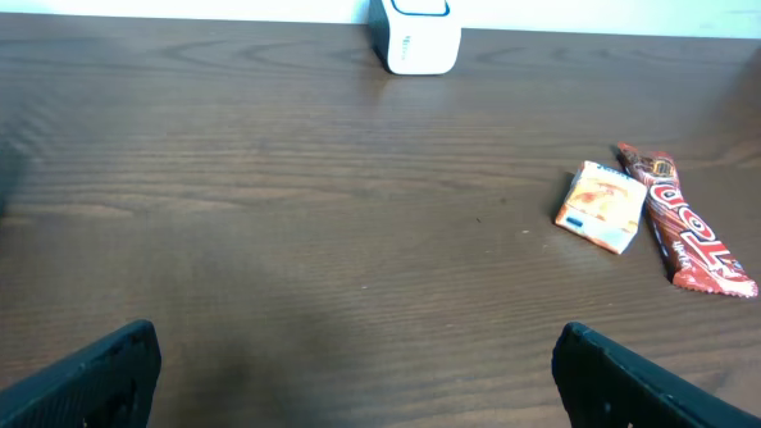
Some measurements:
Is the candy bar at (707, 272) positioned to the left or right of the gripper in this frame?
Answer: Right
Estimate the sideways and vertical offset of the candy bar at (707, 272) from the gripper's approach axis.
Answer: Right: 10.3 in and down: 4.3 in
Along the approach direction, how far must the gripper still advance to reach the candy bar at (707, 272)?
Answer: 7.0 in
